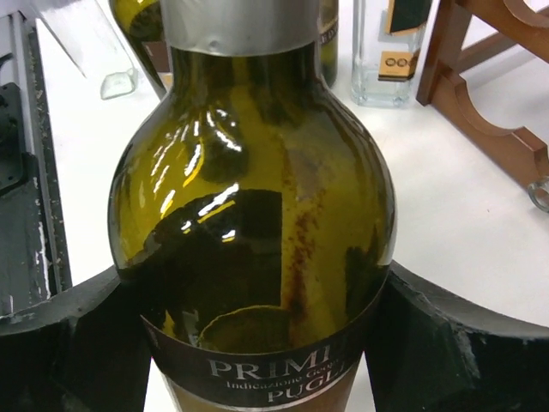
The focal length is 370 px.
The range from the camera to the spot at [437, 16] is 324 mm.
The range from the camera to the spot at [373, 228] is 87 mm.
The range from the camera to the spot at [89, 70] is 461 mm.
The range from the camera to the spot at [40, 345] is 60 mm.
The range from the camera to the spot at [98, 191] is 414 mm.
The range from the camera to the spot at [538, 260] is 310 mm.
